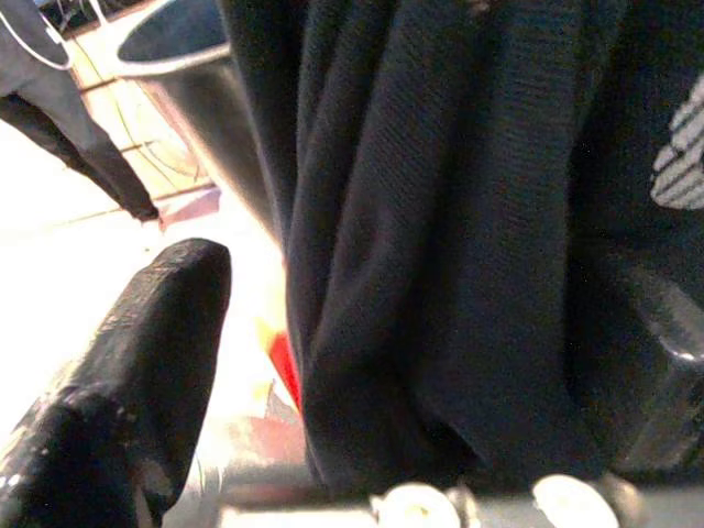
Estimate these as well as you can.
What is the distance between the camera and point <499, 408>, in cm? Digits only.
8.1

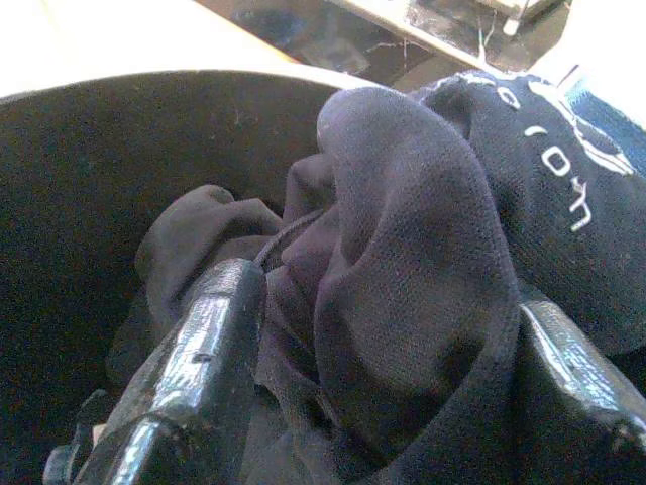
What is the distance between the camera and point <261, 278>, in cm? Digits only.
10.4

